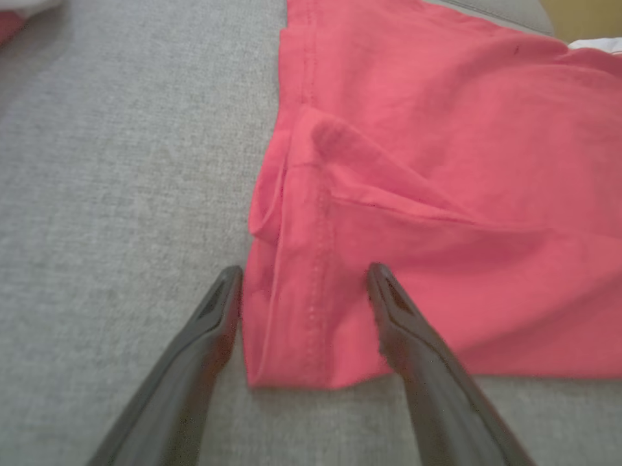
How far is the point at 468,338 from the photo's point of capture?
98 mm

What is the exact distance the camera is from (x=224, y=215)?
0.107 meters

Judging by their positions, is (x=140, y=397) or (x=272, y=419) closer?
(x=140, y=397)

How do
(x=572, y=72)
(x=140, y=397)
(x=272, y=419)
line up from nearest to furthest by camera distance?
(x=140, y=397), (x=272, y=419), (x=572, y=72)

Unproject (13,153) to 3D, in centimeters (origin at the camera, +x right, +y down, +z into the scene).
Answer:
(-10.0, -2.7, 10.1)

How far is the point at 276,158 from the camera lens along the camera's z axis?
116 millimetres

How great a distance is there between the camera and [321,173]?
0.349ft

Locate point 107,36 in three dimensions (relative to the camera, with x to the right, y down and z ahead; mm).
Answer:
(-93, -90, 142)

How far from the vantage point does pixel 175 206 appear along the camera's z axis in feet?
0.343

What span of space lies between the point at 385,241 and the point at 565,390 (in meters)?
0.083

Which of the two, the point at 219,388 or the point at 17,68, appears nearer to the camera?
the point at 219,388

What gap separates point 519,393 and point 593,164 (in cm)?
13.7

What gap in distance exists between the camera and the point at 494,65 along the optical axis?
19.8 centimetres

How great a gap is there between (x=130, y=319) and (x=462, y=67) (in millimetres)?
201

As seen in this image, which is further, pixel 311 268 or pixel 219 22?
pixel 219 22

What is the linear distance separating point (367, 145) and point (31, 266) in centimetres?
11.2

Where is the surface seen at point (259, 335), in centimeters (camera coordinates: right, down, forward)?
(-1.5, 3.0, 9.0)

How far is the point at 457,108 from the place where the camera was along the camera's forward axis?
16.3cm

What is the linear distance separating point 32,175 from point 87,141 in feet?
0.069

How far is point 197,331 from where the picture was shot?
0.075m

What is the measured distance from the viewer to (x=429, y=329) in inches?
3.10

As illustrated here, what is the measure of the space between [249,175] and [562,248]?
12.1 centimetres

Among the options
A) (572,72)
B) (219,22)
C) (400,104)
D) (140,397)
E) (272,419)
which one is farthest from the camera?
(572,72)
